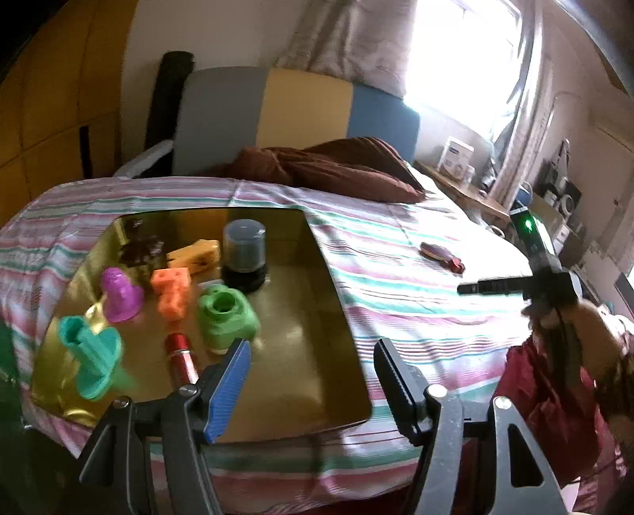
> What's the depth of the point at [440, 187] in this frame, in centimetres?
roughly 109.3 cm
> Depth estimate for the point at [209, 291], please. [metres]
roughly 0.214 m
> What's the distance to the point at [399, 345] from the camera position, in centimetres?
roughly 25.0 cm
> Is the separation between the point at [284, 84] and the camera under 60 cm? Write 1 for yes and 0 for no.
0
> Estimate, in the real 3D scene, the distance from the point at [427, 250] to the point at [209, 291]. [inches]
roughly 15.3 in
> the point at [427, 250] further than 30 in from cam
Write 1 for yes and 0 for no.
0
